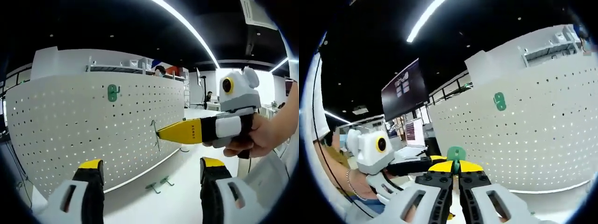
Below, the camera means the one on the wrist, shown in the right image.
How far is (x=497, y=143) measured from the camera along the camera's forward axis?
0.25m

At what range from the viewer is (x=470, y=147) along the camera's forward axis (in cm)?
33.0

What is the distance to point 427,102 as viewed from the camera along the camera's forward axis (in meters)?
0.60

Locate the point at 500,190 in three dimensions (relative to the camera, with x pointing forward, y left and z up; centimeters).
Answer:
(4.5, -3.0, -5.0)

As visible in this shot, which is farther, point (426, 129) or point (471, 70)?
point (426, 129)

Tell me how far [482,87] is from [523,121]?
0.447 feet

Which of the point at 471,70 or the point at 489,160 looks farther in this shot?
the point at 471,70

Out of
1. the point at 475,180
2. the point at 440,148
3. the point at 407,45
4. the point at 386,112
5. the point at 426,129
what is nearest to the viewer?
the point at 475,180

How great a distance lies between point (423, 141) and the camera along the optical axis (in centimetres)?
70.0

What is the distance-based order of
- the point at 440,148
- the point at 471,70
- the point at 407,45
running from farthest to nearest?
the point at 471,70 > the point at 407,45 > the point at 440,148

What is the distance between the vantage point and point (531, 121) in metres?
0.18

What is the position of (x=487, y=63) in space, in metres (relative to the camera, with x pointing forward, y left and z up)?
(2.455, -0.937, 1.464)

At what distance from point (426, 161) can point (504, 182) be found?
27.5 centimetres

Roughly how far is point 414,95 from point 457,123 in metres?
0.44

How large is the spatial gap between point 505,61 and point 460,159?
111.27 inches

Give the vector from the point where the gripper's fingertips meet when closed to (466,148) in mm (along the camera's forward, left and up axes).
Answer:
(216, -31, -67)

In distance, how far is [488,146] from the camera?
0.898 ft

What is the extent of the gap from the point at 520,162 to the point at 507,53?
279.9 centimetres

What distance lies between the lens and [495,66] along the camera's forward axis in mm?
2341

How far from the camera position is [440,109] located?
402mm

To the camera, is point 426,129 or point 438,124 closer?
point 438,124

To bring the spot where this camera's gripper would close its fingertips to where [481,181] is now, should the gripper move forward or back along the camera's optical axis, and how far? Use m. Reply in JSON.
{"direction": "back", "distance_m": 0.067}

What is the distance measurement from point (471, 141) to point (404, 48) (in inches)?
99.36

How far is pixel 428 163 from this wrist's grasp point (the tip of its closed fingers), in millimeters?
89

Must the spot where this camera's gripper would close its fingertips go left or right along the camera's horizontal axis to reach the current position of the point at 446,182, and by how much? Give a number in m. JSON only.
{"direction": "left", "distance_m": 0.017}

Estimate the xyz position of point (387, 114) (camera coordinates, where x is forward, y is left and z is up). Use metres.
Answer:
(0.799, 0.652, 0.006)

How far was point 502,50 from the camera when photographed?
6.690 ft
